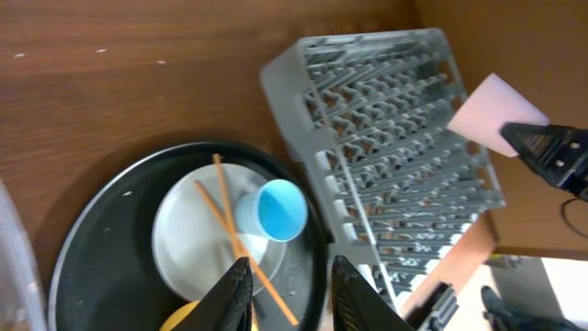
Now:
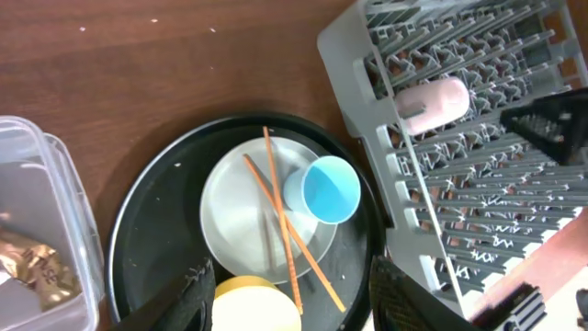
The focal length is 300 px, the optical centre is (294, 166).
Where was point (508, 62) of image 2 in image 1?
[416, 96]
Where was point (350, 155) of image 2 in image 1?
[294, 178]
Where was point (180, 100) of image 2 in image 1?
[129, 129]
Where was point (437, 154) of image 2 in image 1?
[367, 174]
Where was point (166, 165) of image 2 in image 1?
[115, 195]
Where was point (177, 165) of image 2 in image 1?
[128, 193]
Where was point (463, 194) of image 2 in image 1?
[390, 208]
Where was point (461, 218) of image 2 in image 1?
[390, 229]
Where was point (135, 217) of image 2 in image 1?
[81, 250]
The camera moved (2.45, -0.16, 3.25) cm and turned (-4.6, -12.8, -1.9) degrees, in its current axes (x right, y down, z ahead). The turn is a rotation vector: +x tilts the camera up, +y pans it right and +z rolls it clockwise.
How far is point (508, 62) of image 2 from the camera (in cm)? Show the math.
Match in image 1: (416, 96)
Lens distortion: small
With the camera's turn undone = (416, 96) rotated by (4.6, 12.8, 1.9) degrees = (511, 65)
Parallax in x = 511 - 508 = 3 px, too small to triangulate
Depth by eye ~ 59.8 cm
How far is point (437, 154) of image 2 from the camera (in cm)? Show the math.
Match in image 1: (367, 174)
Lens distortion: small
With the camera's turn undone = (367, 174) rotated by (4.6, 12.8, 1.9) degrees = (444, 153)
Parallax in x = 444 - 437 = 7 px, too small to triangulate
Depth by eye ~ 50.5 cm
